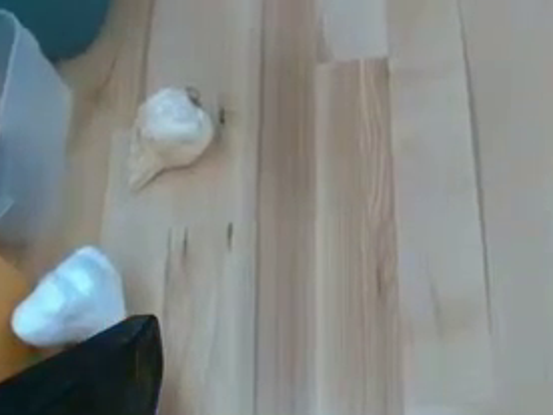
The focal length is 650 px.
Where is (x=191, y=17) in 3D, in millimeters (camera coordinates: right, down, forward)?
(-55, -125, 438)

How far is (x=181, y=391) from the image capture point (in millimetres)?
343

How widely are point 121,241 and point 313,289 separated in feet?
0.399

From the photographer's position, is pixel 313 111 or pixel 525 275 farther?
pixel 313 111

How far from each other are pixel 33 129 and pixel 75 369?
1.086 ft

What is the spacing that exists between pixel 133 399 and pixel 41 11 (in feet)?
1.172

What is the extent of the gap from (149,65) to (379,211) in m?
0.187

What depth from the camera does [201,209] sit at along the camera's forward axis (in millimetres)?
381

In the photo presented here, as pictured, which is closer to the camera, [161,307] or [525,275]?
[525,275]

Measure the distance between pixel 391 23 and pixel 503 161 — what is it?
0.114 metres

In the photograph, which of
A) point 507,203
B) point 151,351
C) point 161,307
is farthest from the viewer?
point 161,307

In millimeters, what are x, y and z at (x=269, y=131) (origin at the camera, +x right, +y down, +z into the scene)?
(-4, -45, 388)

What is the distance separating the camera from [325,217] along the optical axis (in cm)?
35.7

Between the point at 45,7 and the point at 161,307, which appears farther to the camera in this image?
the point at 45,7

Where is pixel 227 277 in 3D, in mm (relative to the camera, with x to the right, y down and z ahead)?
(-27, 39, 360)

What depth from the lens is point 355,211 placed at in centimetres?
35.4

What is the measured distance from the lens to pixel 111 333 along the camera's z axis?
0.099 meters

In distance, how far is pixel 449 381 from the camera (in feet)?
1.006

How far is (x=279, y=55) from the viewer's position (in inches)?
16.01

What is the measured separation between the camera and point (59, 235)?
1.319ft

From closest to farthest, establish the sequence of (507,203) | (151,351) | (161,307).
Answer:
(151,351), (507,203), (161,307)

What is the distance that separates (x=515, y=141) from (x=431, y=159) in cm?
4.6

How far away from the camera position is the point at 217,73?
0.414 m
